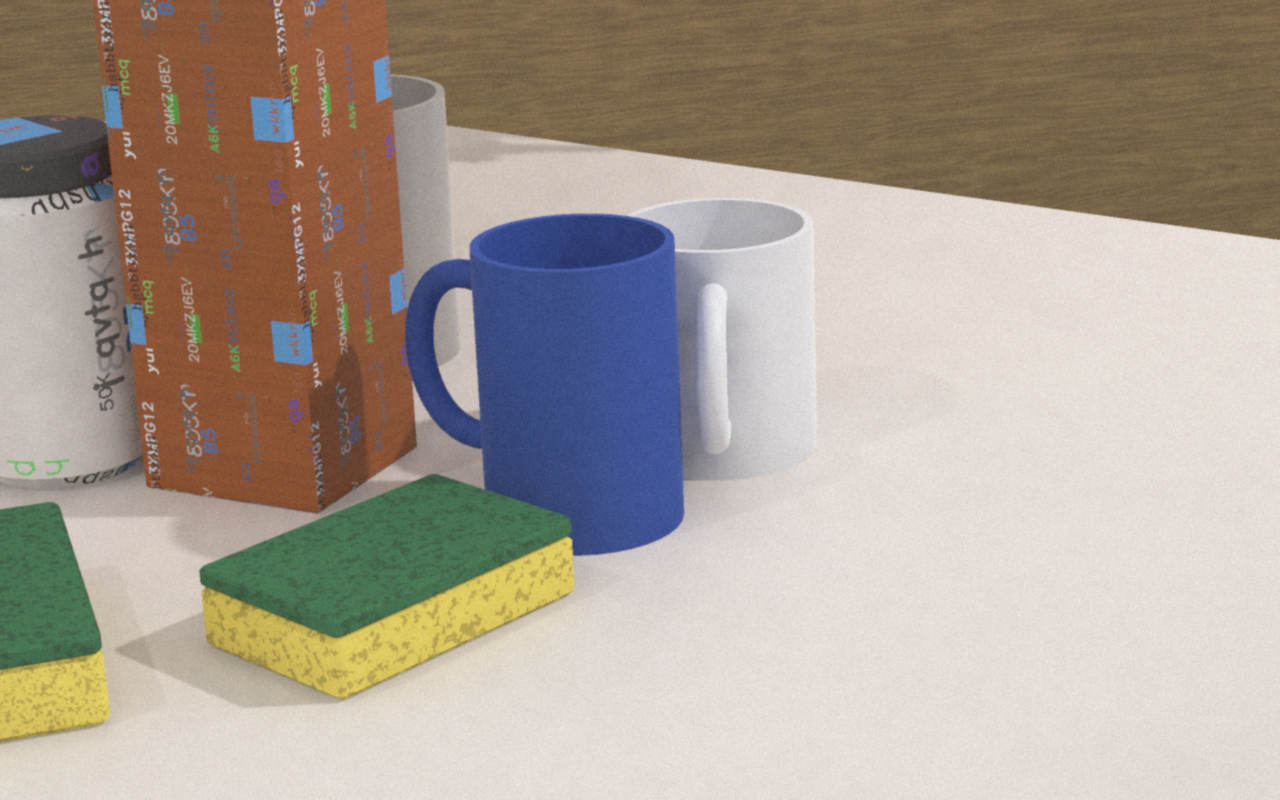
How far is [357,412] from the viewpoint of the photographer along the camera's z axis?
3.014 feet

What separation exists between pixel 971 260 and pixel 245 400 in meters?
0.384

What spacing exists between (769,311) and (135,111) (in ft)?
0.741

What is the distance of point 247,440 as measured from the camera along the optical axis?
906mm

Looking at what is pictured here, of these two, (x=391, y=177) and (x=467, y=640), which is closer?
(x=467, y=640)

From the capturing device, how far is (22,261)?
35.49 inches

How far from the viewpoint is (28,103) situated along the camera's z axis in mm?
3389

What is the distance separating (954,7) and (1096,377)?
2.734 metres

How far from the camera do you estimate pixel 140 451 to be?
94.7 centimetres

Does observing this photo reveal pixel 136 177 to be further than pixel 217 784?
Yes

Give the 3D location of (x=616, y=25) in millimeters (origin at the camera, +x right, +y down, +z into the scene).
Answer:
(-32, -509, 3555)

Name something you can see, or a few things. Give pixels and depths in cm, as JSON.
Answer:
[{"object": "mug", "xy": [743, 334], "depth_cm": 90.2}]

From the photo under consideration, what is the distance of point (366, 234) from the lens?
91.0 cm

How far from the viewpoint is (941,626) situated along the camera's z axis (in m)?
0.798

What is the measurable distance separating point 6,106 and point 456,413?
2.619 metres

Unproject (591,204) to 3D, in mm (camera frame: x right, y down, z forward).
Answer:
(-23, -95, 1265)

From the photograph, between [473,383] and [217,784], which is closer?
[217,784]

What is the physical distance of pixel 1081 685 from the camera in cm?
75.7
